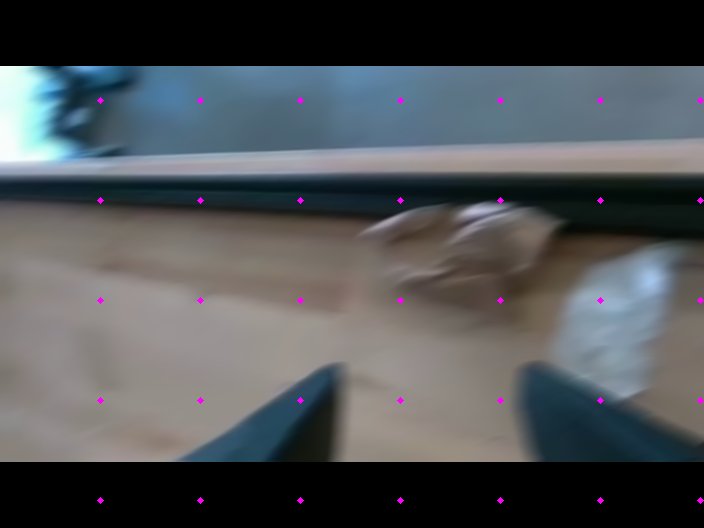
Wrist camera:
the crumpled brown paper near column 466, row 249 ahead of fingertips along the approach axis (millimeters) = 95
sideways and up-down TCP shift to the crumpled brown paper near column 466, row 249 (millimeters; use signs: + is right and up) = 21, 13
